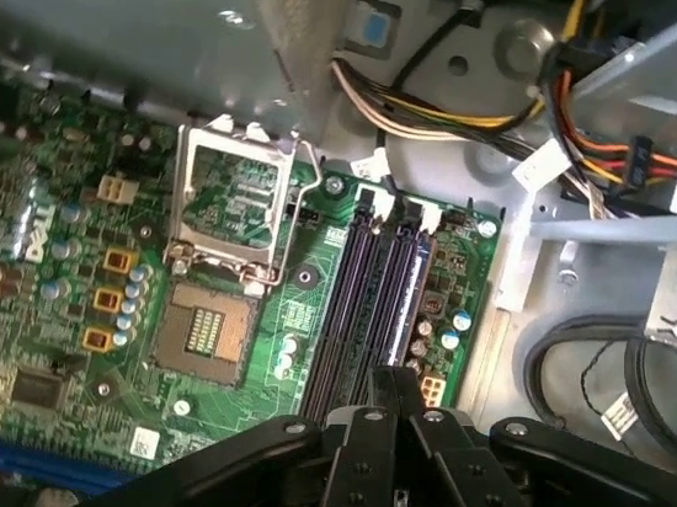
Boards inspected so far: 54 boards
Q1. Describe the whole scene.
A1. A black gripper reaches in from the bottom over a green circuit board mounted inside a metal computer case. The board has an open processor socket with its metal frame raised, and long dark memory slots beside it. Bundles of colored wires and black cables run along the upper and right parts of the case.

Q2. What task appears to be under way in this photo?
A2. A robotic gripper seems to be assembling or taking apart a desktop computer.

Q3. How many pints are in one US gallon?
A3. 8 pints

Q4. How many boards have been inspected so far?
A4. 54 boards

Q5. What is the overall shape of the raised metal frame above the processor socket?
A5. A roughly rectangular open frame

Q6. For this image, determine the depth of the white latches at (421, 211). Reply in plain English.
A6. Somewhere near 204 millimeters.

